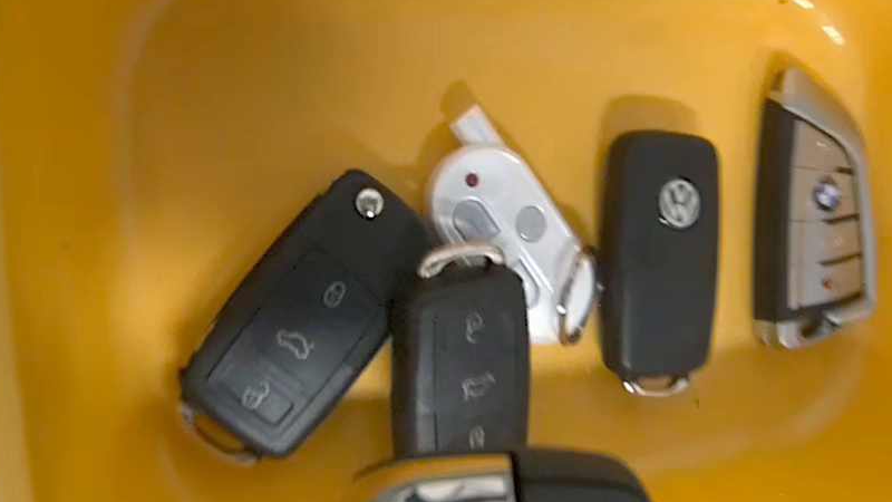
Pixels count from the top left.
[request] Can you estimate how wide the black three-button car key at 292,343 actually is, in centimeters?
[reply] About 3.1 cm across.
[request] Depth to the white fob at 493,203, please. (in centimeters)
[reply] Looks like 18.3 cm.
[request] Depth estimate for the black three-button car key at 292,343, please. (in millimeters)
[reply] 159 mm, roughly.
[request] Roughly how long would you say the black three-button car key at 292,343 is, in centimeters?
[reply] It measures roughly 6.0 cm.
